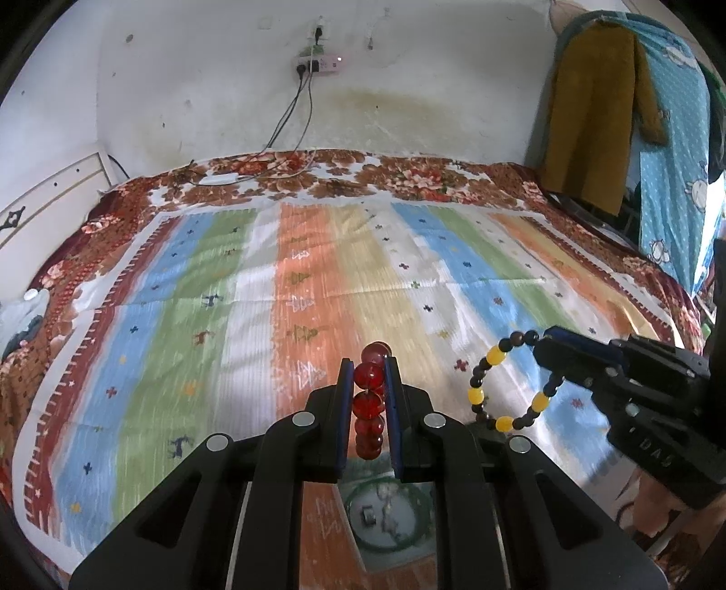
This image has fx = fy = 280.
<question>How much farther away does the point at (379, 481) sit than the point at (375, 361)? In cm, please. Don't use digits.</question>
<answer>nine centimetres</answer>
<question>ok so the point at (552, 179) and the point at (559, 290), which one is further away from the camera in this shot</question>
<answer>the point at (552, 179)</answer>
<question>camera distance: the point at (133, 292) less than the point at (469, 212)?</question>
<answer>yes</answer>
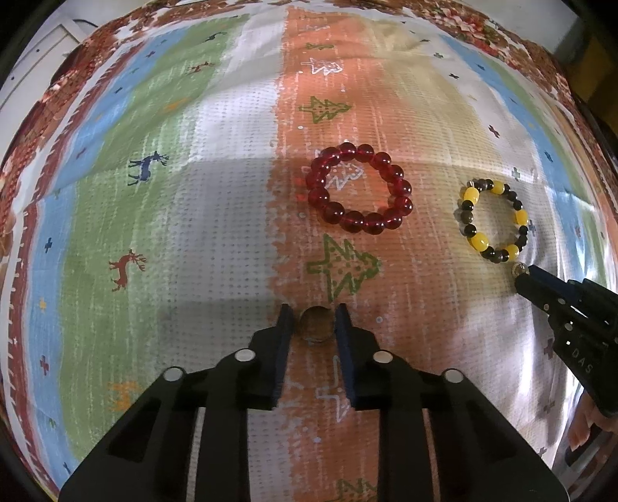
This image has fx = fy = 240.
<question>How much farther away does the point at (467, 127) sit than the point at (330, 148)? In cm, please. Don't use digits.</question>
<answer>two centimetres</answer>
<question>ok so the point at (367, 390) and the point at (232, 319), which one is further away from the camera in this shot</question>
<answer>the point at (232, 319)</answer>
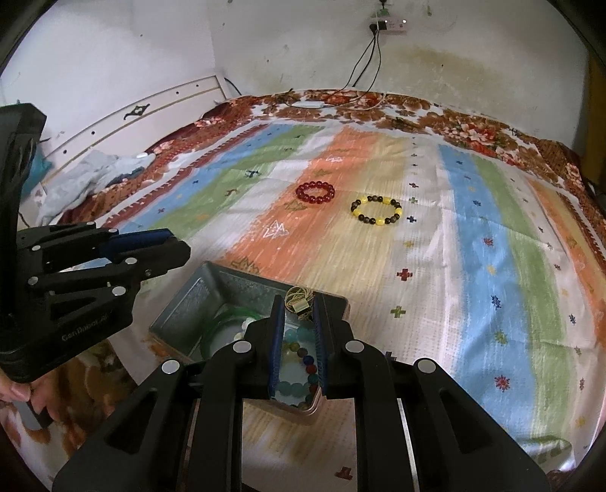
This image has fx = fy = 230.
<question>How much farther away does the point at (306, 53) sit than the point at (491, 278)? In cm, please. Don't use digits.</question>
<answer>sixty-one centimetres</answer>
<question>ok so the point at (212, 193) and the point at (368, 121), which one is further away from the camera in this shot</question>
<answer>the point at (368, 121)</answer>
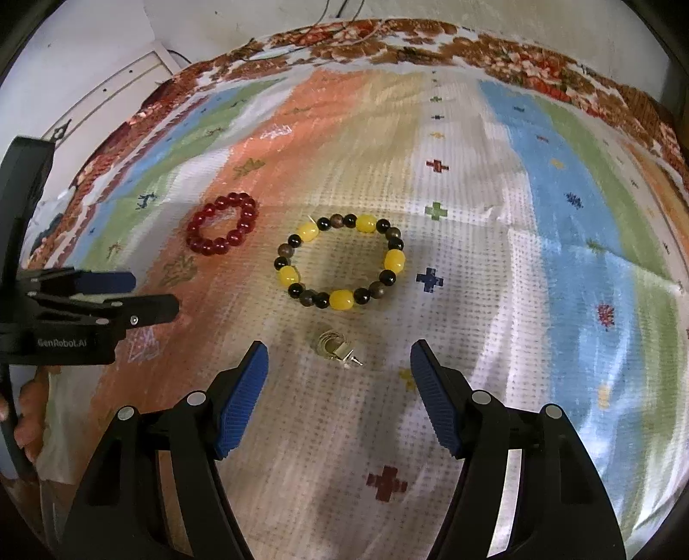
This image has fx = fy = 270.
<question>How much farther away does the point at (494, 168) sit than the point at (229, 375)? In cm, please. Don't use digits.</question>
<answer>eleven centimetres</answer>
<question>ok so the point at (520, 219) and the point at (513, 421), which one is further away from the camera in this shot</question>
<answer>the point at (520, 219)</answer>
